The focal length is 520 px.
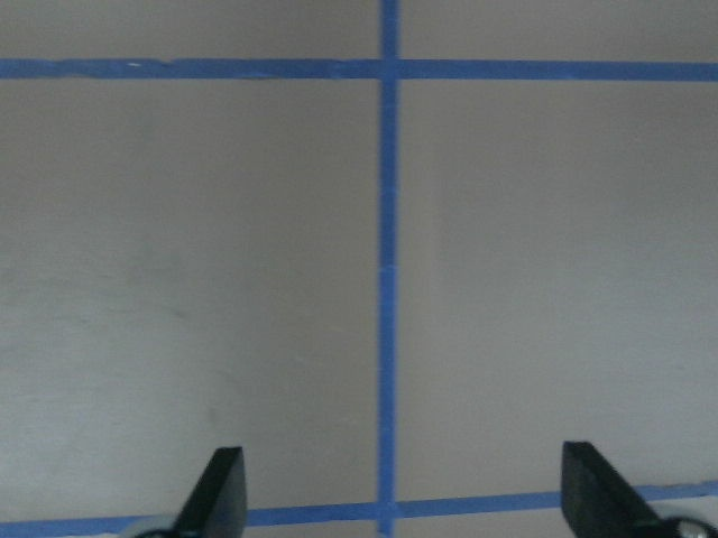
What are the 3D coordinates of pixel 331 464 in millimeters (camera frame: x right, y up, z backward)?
(-16, -106, -284)

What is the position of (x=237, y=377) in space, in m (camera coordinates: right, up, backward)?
(-0.065, -0.056, -0.275)

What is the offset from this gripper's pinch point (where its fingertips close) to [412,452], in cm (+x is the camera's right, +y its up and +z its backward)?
(1.6, -4.2, -12.7)

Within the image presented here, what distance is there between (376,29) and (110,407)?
0.236 m

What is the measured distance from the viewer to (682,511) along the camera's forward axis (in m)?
0.305

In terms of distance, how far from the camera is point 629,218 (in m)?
0.280

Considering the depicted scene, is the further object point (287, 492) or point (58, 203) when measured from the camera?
point (287, 492)

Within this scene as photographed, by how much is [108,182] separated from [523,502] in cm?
28.2

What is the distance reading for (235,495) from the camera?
134mm

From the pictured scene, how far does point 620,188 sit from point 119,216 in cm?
26.1

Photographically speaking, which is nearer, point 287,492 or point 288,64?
point 288,64

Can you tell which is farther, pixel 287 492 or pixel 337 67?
pixel 287 492

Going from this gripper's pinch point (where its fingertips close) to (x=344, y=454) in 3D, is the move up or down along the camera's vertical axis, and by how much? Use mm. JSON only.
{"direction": "down", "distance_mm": 43}

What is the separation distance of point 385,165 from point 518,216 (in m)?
0.076

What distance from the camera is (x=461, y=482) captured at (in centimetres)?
29.2

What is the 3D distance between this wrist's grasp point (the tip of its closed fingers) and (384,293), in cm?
12.4

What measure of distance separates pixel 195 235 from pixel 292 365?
84 millimetres

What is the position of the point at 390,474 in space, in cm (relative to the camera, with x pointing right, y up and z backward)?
(1.7, -11.3, -28.8)

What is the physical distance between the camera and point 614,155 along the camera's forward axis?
0.904 ft

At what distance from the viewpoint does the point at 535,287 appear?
0.922 feet

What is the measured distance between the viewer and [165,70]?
0.253 meters

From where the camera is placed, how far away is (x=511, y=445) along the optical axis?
291 mm

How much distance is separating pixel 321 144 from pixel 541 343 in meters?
0.159

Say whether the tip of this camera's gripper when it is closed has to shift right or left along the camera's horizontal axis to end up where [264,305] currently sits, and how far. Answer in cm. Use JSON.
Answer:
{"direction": "left", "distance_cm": 6.2}

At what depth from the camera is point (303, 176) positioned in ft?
0.868
